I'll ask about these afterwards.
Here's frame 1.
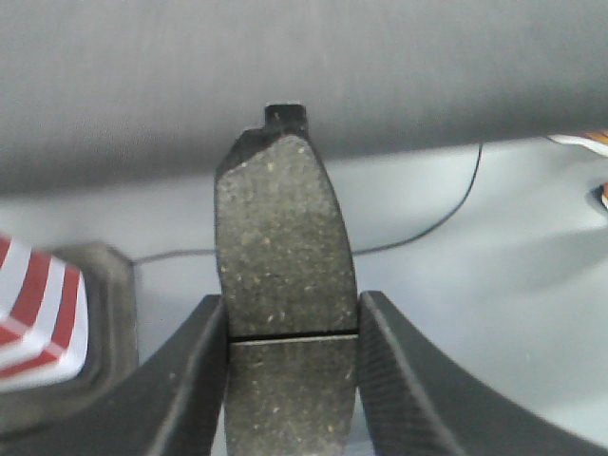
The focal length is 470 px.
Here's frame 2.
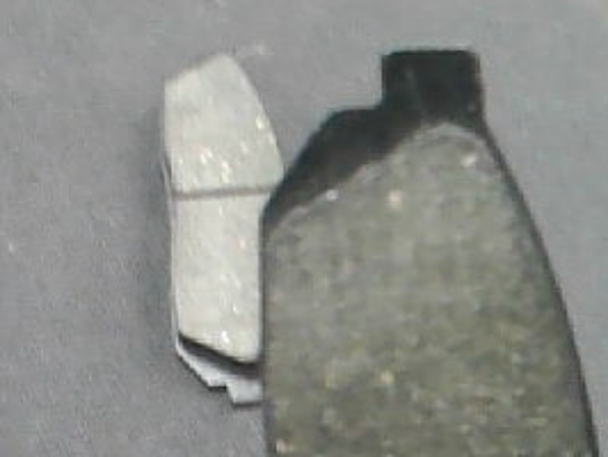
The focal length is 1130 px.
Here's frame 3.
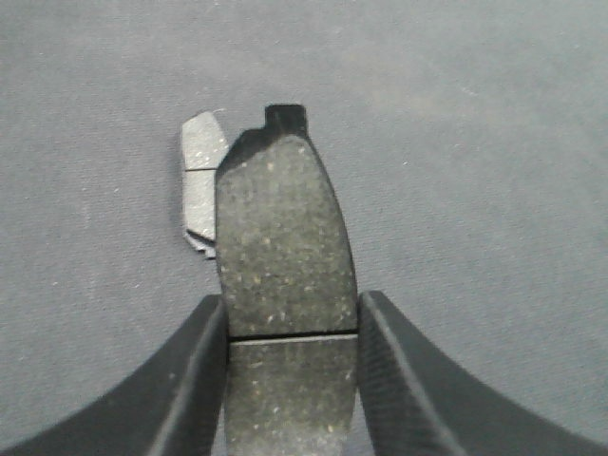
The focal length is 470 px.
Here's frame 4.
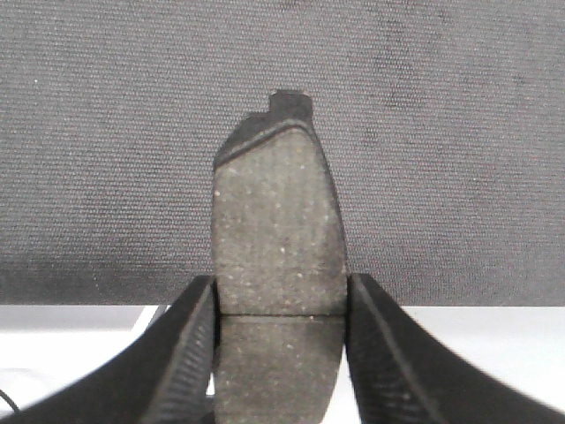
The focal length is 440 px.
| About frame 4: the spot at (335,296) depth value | 0.113 metres |
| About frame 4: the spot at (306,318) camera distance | 0.112 metres |
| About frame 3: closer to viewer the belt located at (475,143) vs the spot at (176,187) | the spot at (176,187) |
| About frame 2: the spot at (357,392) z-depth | 0.117 metres |
